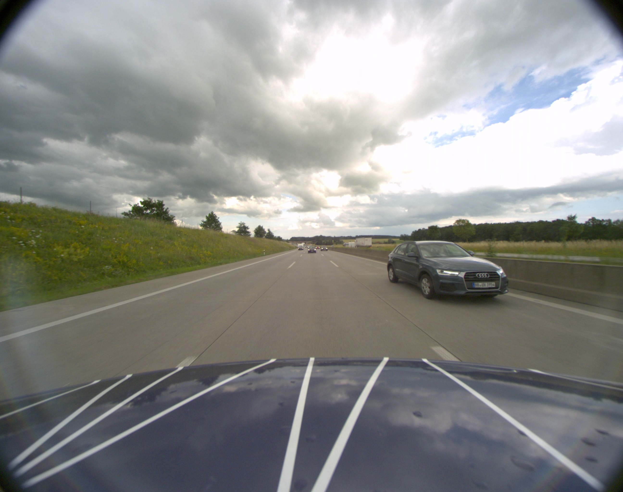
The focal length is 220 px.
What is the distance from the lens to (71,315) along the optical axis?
230 inches

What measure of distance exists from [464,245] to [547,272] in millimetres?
41513

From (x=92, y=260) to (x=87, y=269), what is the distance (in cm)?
115

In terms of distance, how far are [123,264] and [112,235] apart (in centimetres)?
541

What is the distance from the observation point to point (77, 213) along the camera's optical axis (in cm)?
1901

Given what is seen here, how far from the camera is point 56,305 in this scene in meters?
6.97

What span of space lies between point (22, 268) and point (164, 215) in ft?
110

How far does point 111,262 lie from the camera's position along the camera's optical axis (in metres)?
14.2

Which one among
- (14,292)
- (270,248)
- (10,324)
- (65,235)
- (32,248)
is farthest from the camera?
(270,248)

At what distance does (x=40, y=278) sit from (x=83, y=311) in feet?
23.8

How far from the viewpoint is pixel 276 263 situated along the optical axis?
20520 mm

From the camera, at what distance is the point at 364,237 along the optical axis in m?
75.6

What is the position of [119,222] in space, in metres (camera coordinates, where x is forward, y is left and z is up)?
(22.55, 19.94, 2.69)

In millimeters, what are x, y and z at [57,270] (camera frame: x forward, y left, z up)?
(11114, 12988, -1136)

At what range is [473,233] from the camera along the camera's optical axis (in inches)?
2087

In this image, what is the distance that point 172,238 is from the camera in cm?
2582

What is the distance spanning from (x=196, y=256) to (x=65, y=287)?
547 inches

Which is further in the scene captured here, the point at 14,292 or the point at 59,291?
the point at 59,291

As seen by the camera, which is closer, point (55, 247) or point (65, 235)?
point (55, 247)

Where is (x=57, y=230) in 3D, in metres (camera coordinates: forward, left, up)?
(14.96, 17.48, 1.26)

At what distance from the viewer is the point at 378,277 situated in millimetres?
10838

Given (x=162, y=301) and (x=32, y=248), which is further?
(x=32, y=248)

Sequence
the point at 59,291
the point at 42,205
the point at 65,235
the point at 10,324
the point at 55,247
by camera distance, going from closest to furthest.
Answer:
the point at 10,324 → the point at 59,291 → the point at 55,247 → the point at 65,235 → the point at 42,205
